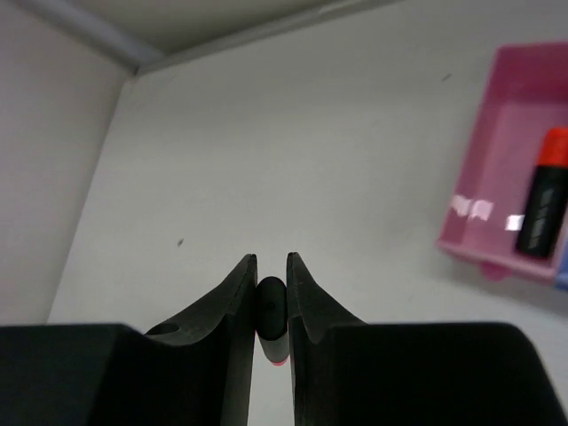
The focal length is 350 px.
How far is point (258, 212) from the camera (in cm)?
46.4
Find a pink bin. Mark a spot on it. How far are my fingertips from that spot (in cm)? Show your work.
Where the fingertips would meet: at (273, 260), depth ≈ 14.9 cm
Pink bin: at (501, 133), depth ≈ 30.8 cm
Forward = object depth − fingertip depth = 30.8 − 14.9 = 15.9 cm
Right of the fingertips ≈ 19.7 cm
Down from the fingertips ≈ -9.2 cm
Straight-line distance = √(forward² + right² + down²) = √(15.9² + 19.7² + (-9.2)²) = 26.9 cm
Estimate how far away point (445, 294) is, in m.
0.309
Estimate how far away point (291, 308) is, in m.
0.090
